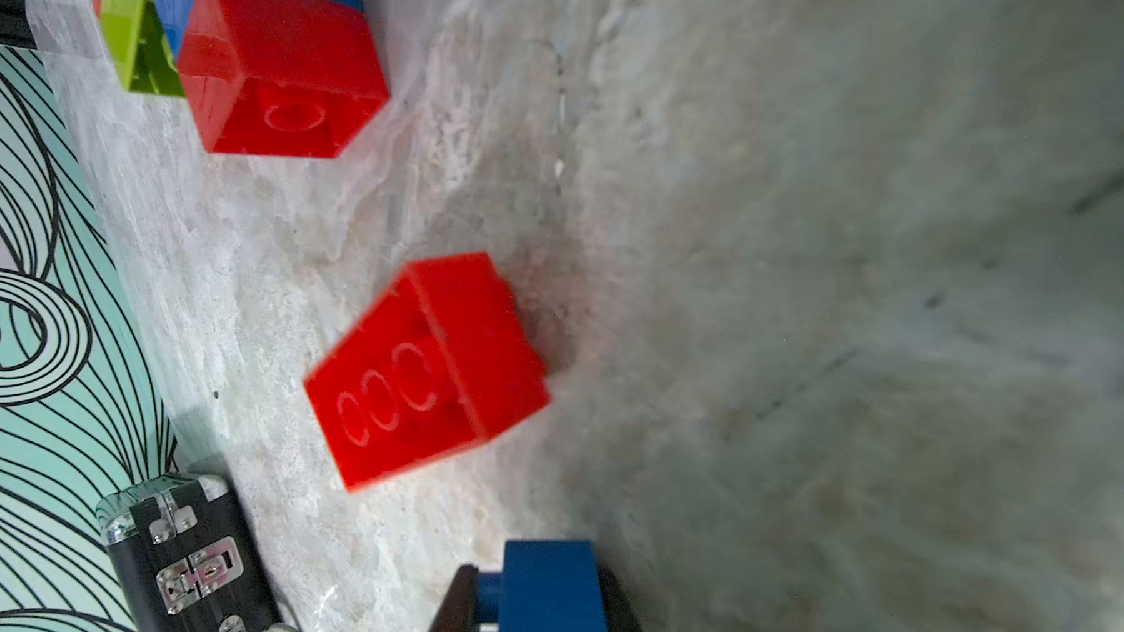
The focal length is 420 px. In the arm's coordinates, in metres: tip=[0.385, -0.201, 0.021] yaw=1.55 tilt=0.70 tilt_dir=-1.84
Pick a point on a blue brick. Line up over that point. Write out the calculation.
Blue brick: pixel (551, 631)
Spot straight below the gripper: (560, 551)
Error right in the image ~ 0.016 m (measured parallel to the ground, though from here the point appears left of the landing spot)
Error up in the image ~ 0.011 m (measured parallel to the ground, though from here the point appears below the landing spot)
Image right, in the arm's axes = (cos(yaw), sin(yaw)) = (cos(1.55), sin(1.55)) = (0.021, 1.000)
Image up, in the arm's axes = (-sin(yaw), cos(yaw)) = (-1.000, 0.021)
Move = error right * image right + error up * image up = 0.016 * (0.021, 1.000) + 0.011 * (-1.000, 0.021) = (-0.011, 0.016) m
New position = tip + move = (0.385, -0.201) + (-0.011, 0.016) = (0.374, -0.185) m
Length of the move = sqrt((-0.011)**2 + 0.016**2) = 0.019 m
Lined up before the move (within 0.02 m)? 0.019 < 0.02, so yes
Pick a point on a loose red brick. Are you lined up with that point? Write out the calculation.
Loose red brick: pixel (432, 362)
Spot straight below the gripper: (560, 551)
Error right in the image ~ -0.011 m
Error up in the image ~ 0.051 m
Image right, in the arm's axes = (cos(yaw), sin(yaw)) = (cos(1.55), sin(1.55)) = (0.021, 1.000)
Image up, in the arm's axes = (-sin(yaw), cos(yaw)) = (-1.000, 0.021)
Move = error right * image right + error up * image up = -0.011 * (0.021, 1.000) + 0.051 * (-1.000, 0.021) = (-0.051, -0.010) m
New position = tip + move = (0.385, -0.201) + (-0.051, -0.010) = (0.334, -0.211) m
Length of the move = sqrt((-0.051)**2 + (-0.010)**2) = 0.052 m
Lined up (within 0.02 m)? 0.052 >= 0.02, so no
